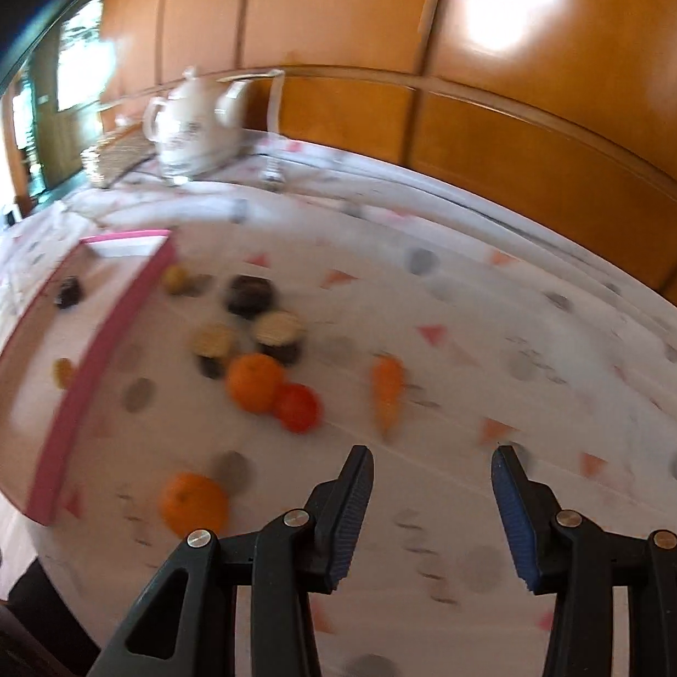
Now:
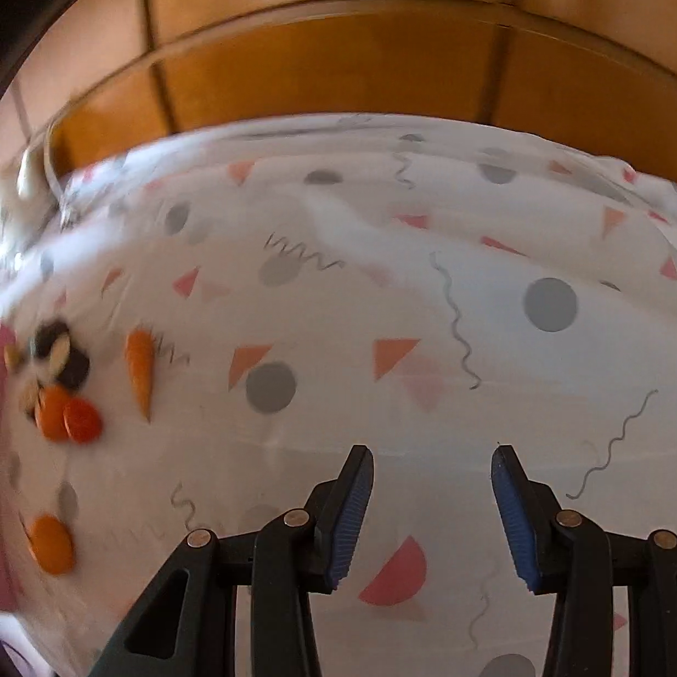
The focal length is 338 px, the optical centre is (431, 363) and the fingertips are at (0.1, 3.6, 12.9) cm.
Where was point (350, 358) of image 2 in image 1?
[565, 460]
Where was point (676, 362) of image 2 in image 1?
out of view
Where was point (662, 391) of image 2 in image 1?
out of view
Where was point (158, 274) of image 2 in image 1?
[399, 307]
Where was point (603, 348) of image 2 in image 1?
out of view
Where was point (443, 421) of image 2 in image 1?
[613, 520]
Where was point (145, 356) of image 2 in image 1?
[396, 386]
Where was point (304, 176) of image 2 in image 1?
[545, 293]
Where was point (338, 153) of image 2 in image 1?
[574, 286]
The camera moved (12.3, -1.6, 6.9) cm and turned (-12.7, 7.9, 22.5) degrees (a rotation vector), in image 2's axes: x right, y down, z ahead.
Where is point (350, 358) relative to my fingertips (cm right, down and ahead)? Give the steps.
Same point in image 1: (565, 460)
Lens distortion: too large to triangulate
Estimated depth: about 18.1 cm
Right of the camera = (x - centre x) * depth / focal length = (350 - 431) * 18.1 / 338 = -4.3 cm
Down from the camera = (y - centre y) * depth / focal length = (358 - 363) * 18.1 / 338 = -0.3 cm
From the fingertips = (right, down, depth) - fingertips = (-4.3, -0.3, 18.1) - (0.1, 3.6, 12.9) = (-4.4, -3.9, 5.2) cm
Is that point where the fingertips would close? no
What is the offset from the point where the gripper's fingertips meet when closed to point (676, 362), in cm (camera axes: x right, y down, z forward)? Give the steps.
Same point in image 1: out of view, so can't triangulate
Estimated depth: about 16.4 cm
Right of the camera: about 14.7 cm
Down from the camera: about -0.1 cm
From the fingertips = (right, down, depth) - fingertips = (14.7, -0.1, 16.4) - (0.1, 3.6, 12.9) = (14.6, -3.7, 3.5) cm
Is that point where the fingertips would close? no
